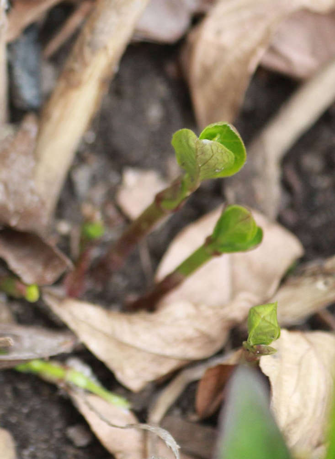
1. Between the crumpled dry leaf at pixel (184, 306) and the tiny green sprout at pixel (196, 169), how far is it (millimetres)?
49mm
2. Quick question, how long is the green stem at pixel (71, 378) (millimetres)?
31mm
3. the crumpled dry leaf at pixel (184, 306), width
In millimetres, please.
29mm
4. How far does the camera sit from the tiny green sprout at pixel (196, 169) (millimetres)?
191mm
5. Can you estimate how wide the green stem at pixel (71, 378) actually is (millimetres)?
3mm
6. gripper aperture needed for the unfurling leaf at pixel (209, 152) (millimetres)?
15mm
